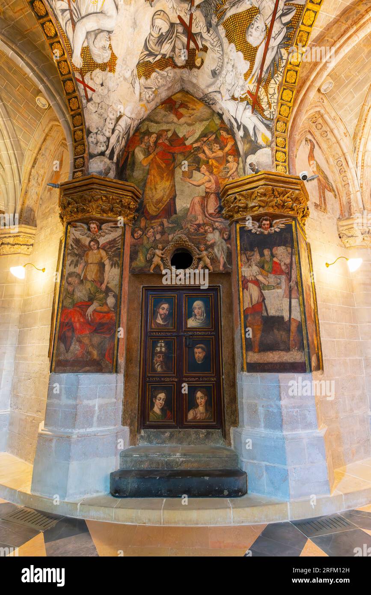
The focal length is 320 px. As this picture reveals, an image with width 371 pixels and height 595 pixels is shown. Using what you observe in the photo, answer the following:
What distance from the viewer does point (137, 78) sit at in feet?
20.3

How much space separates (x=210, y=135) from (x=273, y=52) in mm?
1689

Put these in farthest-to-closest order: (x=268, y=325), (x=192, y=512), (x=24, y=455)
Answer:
1. (x=24, y=455)
2. (x=268, y=325)
3. (x=192, y=512)

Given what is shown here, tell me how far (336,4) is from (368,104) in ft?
7.39

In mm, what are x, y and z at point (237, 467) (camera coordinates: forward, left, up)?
(4941, -795, -2611)

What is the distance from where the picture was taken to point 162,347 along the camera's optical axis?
592 cm

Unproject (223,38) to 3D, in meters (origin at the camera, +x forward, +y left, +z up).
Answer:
(5.86, -0.69, 4.71)

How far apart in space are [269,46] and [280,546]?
7458 mm

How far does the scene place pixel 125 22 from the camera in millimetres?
5547

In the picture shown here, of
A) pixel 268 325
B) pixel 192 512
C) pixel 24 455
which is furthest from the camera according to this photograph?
pixel 24 455

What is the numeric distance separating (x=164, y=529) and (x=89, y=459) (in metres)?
1.46

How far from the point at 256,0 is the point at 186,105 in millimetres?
2034

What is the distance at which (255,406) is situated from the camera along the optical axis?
4980 millimetres

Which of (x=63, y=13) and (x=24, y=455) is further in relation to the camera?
(x=24, y=455)

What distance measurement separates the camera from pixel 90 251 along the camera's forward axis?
223 inches

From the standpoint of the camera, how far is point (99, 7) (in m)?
5.29

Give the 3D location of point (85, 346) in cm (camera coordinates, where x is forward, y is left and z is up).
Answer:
(528, 163, -81)

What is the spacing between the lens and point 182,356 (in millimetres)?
5875

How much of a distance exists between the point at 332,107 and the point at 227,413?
7.06 m

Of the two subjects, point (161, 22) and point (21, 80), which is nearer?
point (161, 22)

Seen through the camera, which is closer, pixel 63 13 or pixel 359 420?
pixel 63 13

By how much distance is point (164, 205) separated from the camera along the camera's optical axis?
6289 millimetres

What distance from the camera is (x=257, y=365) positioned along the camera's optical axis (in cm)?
509
